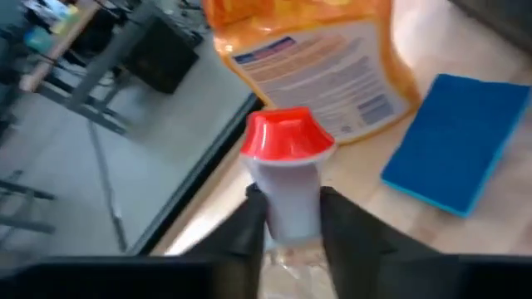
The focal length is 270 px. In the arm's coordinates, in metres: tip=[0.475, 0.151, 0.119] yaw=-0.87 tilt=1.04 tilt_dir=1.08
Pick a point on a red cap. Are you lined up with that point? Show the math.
Red cap: at (288, 136)
Going straight down, the gripper lands at: (293, 199)
Gap right in the picture ≈ 0.013 m
Gap up in the picture ≈ 0.010 m
Picture right, in the arm's axes = (cos(yaw), sin(yaw)) = (cos(-0.87), sin(-0.87)) = (0.645, -0.764)
Picture up, in the arm's axes = (-sin(yaw), cos(yaw)) = (0.764, 0.645)
Move = gap right * picture right + gap up * picture up = 0.013 * (0.645, -0.764) + 0.010 * (0.764, 0.645) = (0.016, -0.003) m
New position = tip + move = (0.475, 0.151) + (0.016, -0.003) = (0.491, 0.148) m
Length of the move = sqrt(0.016^2 + (-0.003)^2) = 0.016 m
Lined up (within 0.02 m)? 0.016 < 0.02, so yes
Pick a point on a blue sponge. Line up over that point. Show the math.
Blue sponge: at (461, 154)
Going straight down, the gripper lands at: (293, 199)
Gap right in the picture ≈ 0.077 m
Gap up in the picture ≈ 0.060 m
Picture right, in the arm's axes = (cos(yaw), sin(yaw)) = (cos(-0.87), sin(-0.87)) = (0.645, -0.764)
Picture up, in the arm's axes = (-sin(yaw), cos(yaw)) = (0.764, 0.645)
Move = gap right * picture right + gap up * picture up = 0.077 * (0.645, -0.764) + 0.060 * (0.764, 0.645) = (0.096, -0.020) m
New position = tip + move = (0.475, 0.151) + (0.096, -0.020) = (0.571, 0.131) m
Length of the move = sqrt(0.096^2 + (-0.020)^2) = 0.098 m
Lined up already (within 0.02 m)? 0.098 >= 0.02, so no
